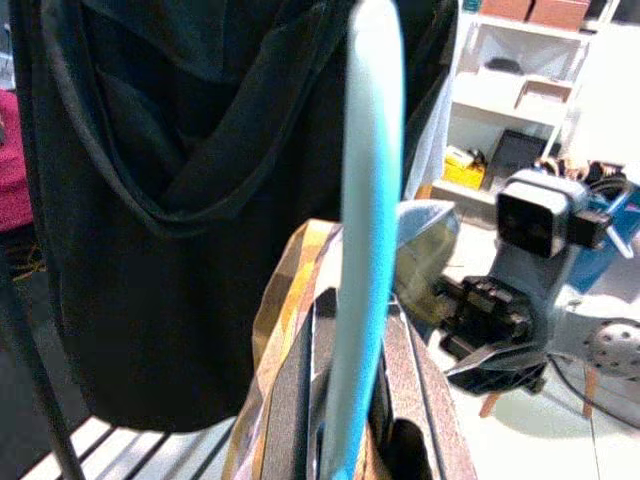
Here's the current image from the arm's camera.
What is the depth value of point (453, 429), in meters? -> I'd estimate 0.064 meters.
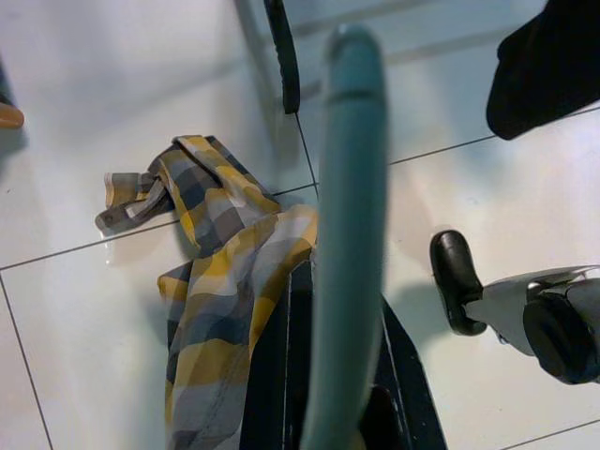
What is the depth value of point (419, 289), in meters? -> I'd estimate 0.681 meters.
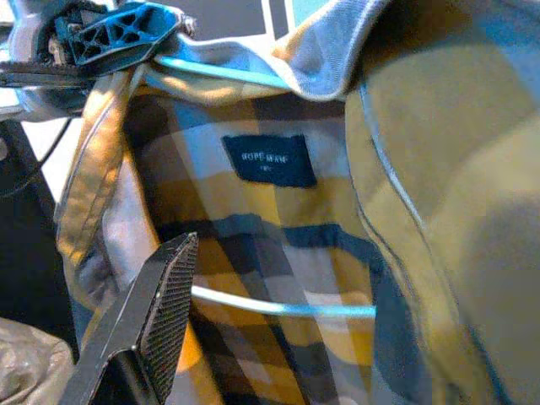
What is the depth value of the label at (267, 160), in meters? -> I'd estimate 0.191 meters.
